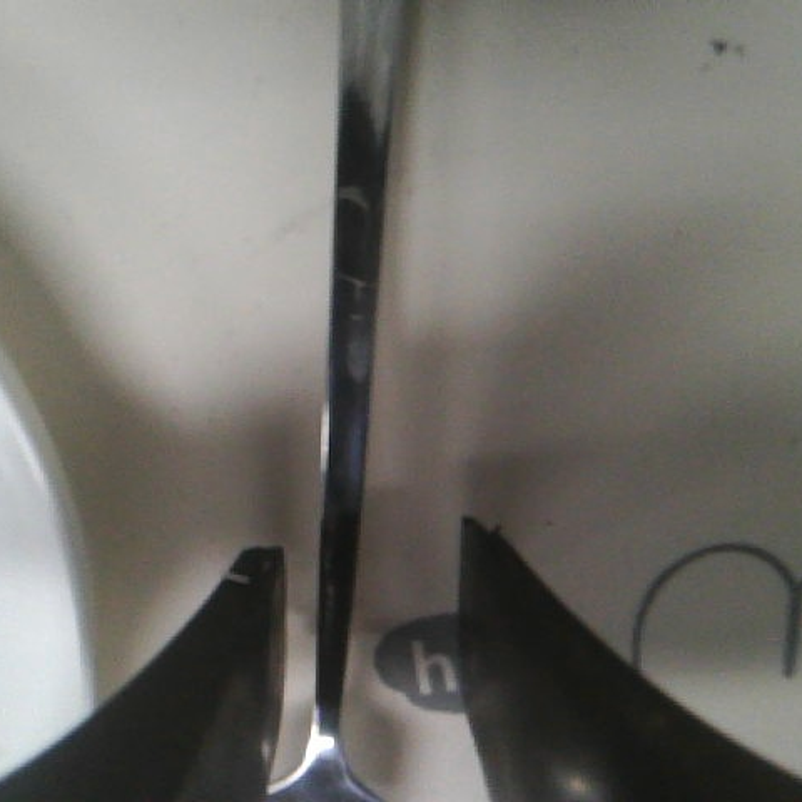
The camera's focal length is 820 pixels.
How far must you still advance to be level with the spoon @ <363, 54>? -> Roughly 2.5 centimeters.
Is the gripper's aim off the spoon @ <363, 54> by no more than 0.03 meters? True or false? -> False.
